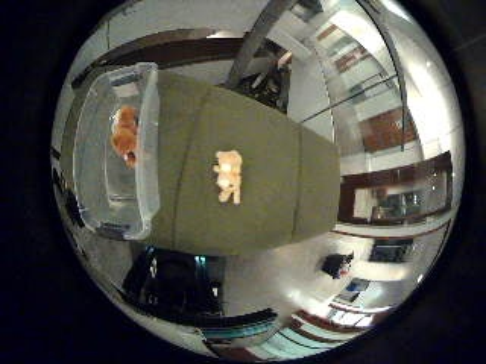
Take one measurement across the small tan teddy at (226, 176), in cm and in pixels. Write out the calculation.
Actual span ≈ 7.7 cm
Endpoints: (217, 176), (240, 177)
Span in pixels = √((240 − 217)² + (177 − 176)²) = 23 px
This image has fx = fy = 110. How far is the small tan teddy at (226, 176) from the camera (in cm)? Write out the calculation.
Depth = focal length × actual span ÷ span in pixels = 110 × 7.7 ÷ 23 = 36.8 cm
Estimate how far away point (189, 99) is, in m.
0.407
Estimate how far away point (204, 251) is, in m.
0.326
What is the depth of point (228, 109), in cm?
48.5
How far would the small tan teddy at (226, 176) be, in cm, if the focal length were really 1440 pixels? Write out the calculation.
Depth = focal length × actual span ÷ span in pixels = 1440 × 7.7 ÷ 23 = 482.1 cm
